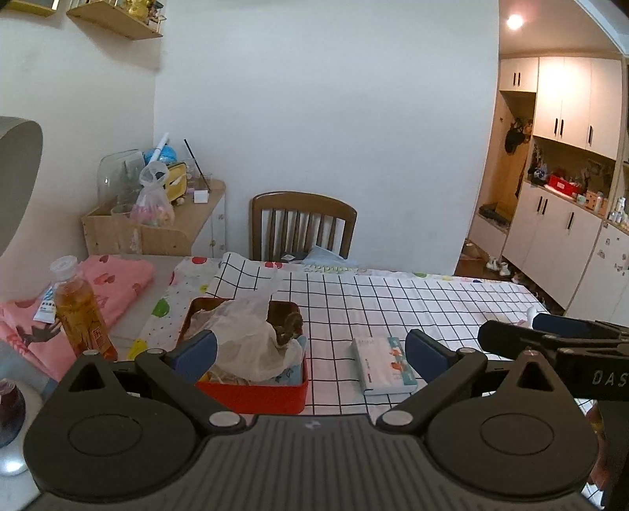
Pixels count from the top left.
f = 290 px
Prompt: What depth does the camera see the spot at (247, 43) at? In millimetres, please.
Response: 978 millimetres

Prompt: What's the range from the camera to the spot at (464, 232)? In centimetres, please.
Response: 150.0 centimetres

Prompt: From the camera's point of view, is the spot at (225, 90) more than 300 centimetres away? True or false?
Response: false

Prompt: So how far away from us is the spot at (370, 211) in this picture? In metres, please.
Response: 1.395 metres

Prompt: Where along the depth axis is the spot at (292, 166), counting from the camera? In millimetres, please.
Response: 1259 millimetres

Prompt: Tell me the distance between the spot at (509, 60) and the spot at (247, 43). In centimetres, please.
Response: 285.9 centimetres

